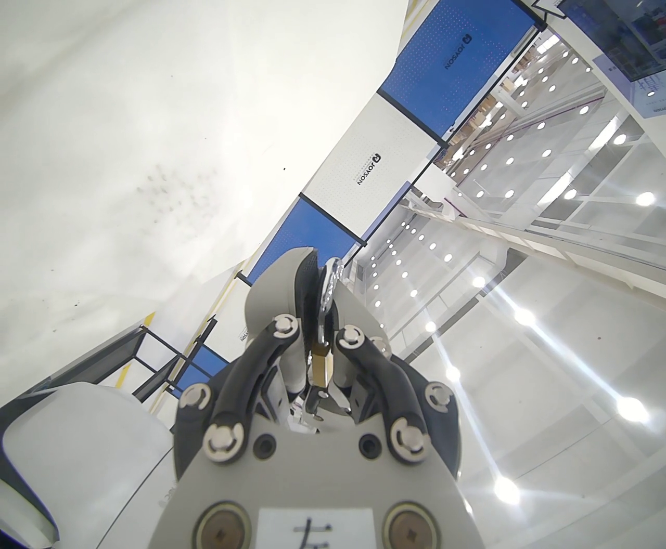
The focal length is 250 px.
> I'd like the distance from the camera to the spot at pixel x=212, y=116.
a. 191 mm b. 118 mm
a. 191 mm
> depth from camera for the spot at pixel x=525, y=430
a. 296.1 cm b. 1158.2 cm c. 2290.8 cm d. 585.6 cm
d. 585.6 cm
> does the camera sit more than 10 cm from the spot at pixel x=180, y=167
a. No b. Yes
b. Yes
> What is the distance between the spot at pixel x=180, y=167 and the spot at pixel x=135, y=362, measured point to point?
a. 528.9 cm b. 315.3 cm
b. 315.3 cm
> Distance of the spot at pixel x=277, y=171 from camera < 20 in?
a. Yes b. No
a. Yes
